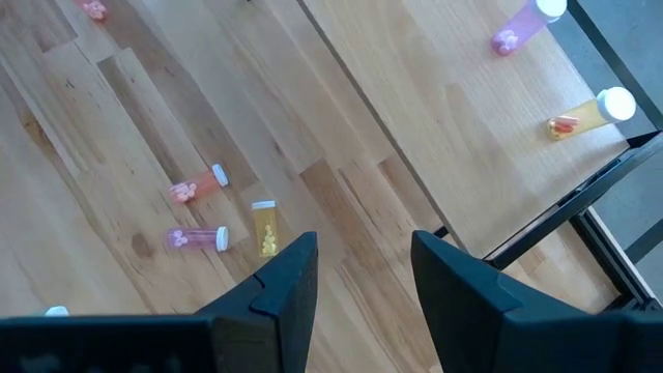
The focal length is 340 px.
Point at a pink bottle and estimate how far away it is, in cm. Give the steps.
Pixel: (184, 237)
Edges: (168, 239), (227, 239)
Span in pixels = 227 − 168 = 59 px
True span ≈ 6.9 cm
Distance from the camera = focal length × true span ÷ span in pixels = 340 × 6.9 ÷ 59 = 39.8 cm
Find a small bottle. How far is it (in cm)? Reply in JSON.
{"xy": [606, 109], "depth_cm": 24.7}
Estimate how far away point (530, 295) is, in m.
0.064
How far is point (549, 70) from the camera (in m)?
0.316
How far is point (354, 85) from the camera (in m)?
0.293
